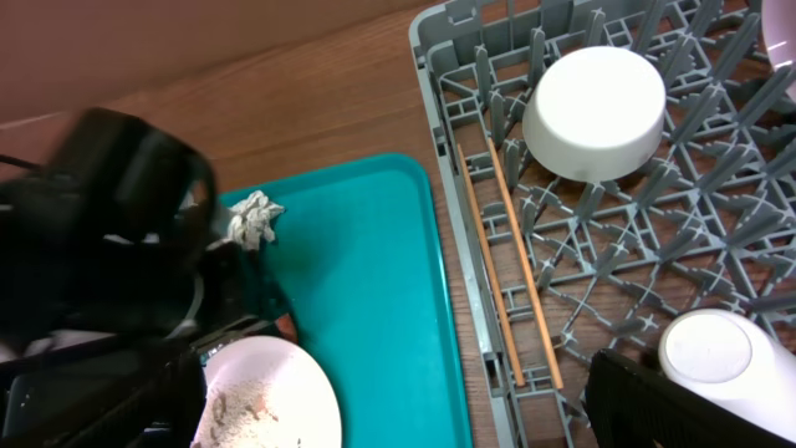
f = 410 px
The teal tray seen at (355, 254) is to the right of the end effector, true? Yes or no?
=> no
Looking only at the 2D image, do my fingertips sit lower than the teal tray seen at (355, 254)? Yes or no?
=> yes
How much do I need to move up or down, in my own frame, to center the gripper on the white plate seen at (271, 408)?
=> down by 26.7cm
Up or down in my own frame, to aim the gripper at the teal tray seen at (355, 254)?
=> down
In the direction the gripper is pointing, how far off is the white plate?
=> 21.7cm
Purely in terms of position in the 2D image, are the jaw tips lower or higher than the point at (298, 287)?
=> lower
